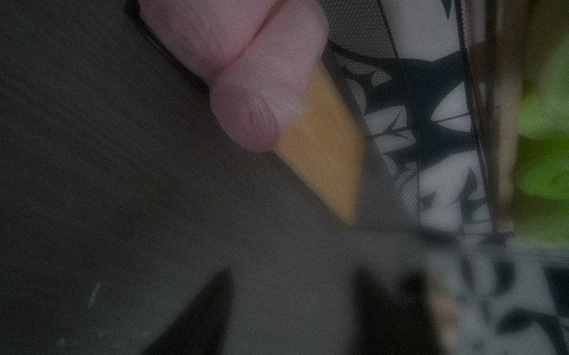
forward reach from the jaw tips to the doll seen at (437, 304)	6.7 in.
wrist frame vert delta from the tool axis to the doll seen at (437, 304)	Down 11.9 in.
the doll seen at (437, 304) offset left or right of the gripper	Right 11.2 in.
